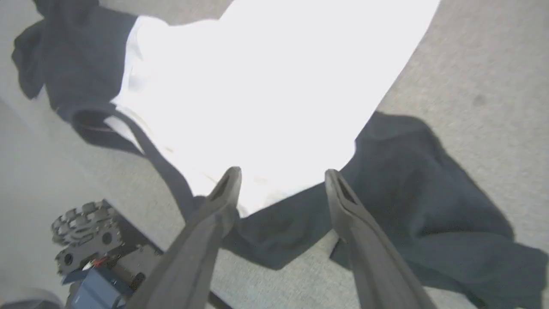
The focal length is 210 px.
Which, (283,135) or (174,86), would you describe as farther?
(174,86)

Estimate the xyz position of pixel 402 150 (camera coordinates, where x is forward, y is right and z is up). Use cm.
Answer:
(16.3, 10.0, 0.3)

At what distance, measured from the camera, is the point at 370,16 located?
194mm

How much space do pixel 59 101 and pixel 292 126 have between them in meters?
0.27

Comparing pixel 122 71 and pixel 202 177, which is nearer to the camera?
pixel 202 177

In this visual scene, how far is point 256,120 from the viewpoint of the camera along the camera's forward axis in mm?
195

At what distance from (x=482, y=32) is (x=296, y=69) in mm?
175

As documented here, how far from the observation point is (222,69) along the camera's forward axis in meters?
0.21

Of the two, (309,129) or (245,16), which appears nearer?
(309,129)

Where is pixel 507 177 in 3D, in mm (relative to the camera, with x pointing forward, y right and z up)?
(151, 176, -18)

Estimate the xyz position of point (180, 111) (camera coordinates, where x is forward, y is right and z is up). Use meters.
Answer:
(0.214, -0.095, 0.043)

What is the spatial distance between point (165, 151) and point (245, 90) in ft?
0.33

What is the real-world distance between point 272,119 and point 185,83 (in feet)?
0.33

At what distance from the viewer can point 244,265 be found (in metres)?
0.19

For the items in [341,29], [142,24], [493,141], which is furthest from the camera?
[142,24]

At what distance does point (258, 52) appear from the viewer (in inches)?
8.13

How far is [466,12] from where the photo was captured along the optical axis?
19.2 cm

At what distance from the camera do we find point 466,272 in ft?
0.47

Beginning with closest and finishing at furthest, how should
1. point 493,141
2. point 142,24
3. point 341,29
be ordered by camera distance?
point 493,141
point 341,29
point 142,24

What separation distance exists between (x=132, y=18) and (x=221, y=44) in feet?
0.40

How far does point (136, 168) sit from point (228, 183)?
0.19 metres

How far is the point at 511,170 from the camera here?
0.498 feet

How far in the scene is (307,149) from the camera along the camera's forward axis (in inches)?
7.09
